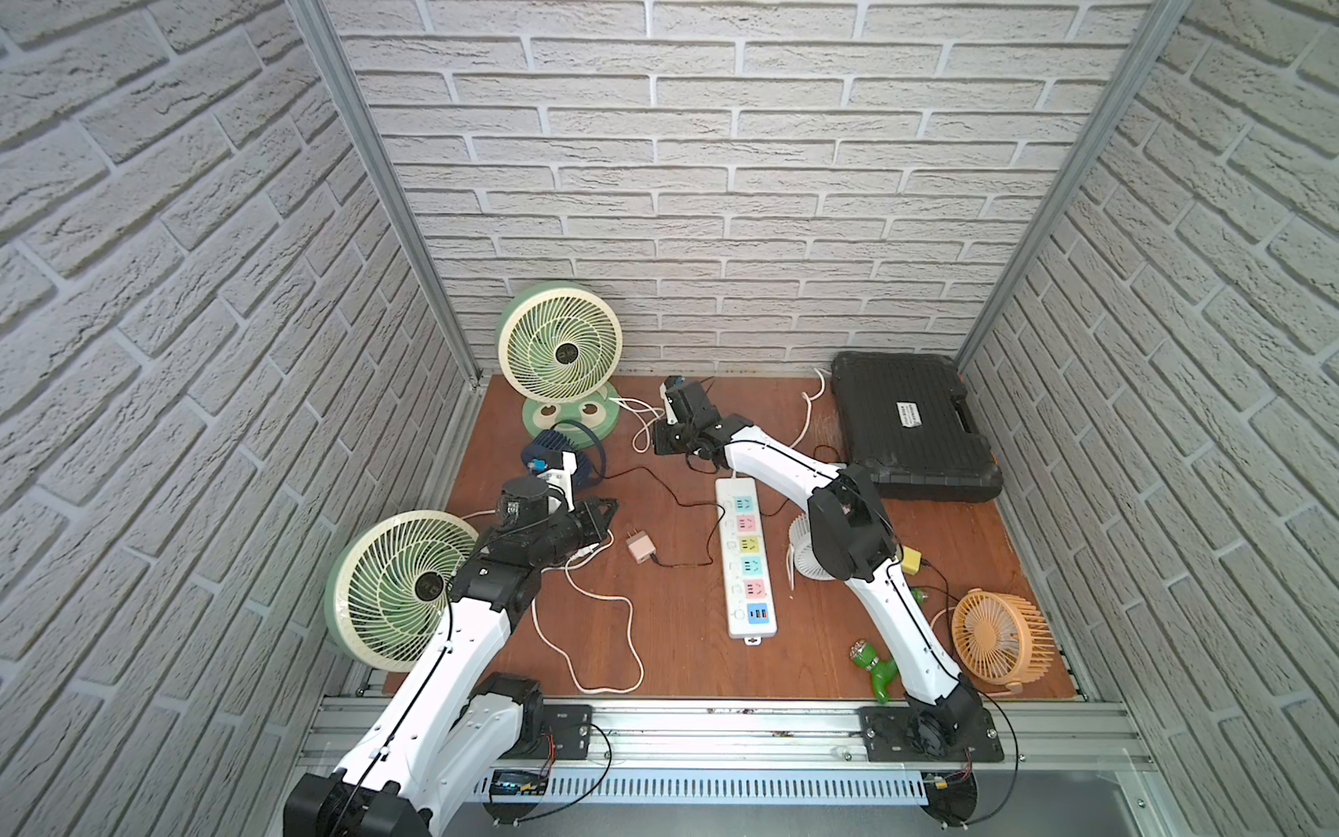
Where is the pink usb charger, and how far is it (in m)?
(640, 544), 0.927 m
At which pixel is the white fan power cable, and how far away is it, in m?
(637, 437), 1.107 m
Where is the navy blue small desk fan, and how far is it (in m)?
(547, 446), 0.936 m
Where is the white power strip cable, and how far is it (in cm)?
(814, 398), 118.2 cm
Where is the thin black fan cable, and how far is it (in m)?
(626, 472), 1.014 m
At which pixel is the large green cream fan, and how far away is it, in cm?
(387, 586), 72.2 cm
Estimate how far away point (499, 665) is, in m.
0.819
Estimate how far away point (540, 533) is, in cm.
63.1
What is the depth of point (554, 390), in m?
0.981
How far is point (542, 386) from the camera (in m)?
0.962
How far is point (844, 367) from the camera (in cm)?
114.8
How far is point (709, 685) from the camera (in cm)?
80.2
